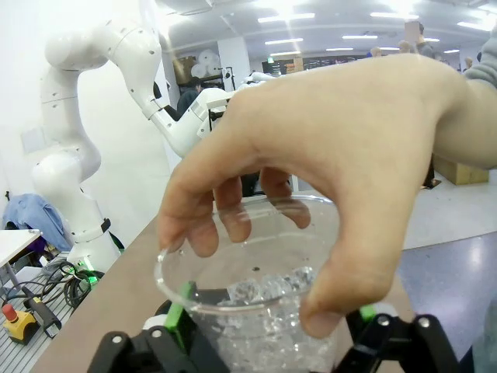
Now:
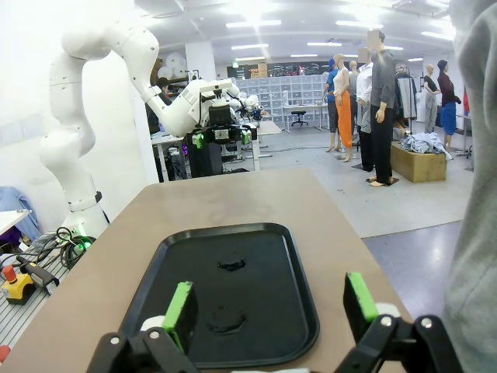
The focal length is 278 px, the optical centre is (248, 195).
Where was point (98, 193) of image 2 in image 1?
[105, 220]
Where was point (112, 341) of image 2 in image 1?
on the gripper
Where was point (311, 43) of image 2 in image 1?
[346, 37]
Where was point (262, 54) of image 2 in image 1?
[296, 49]
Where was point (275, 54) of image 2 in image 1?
[310, 48]
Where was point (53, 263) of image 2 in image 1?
[58, 300]
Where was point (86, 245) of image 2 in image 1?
[93, 280]
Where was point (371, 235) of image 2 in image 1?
[413, 246]
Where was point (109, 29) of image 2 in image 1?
[98, 34]
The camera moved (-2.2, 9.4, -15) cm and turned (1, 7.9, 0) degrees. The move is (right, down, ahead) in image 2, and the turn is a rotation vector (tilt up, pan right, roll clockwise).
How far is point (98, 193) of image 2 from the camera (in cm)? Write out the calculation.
In image 1: (105, 220)
Lens distortion: too large to triangulate
Estimated depth ≈ 82.1 cm
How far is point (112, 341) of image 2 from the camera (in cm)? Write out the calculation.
In image 1: it moves with the camera, so can't triangulate
Estimated depth ≈ 8.5 cm
